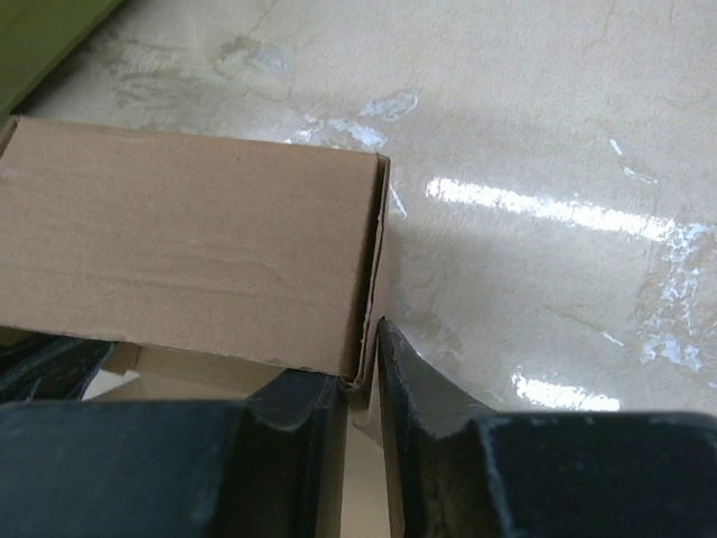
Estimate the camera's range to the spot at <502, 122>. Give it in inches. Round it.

9 inches

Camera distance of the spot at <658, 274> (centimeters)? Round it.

22 centimeters

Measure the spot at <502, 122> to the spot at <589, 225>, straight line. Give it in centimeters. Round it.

7 centimeters

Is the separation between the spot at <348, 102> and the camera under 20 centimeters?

no

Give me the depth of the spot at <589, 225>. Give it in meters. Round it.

0.23 meters

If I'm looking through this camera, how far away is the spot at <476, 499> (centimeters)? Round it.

3 centimeters

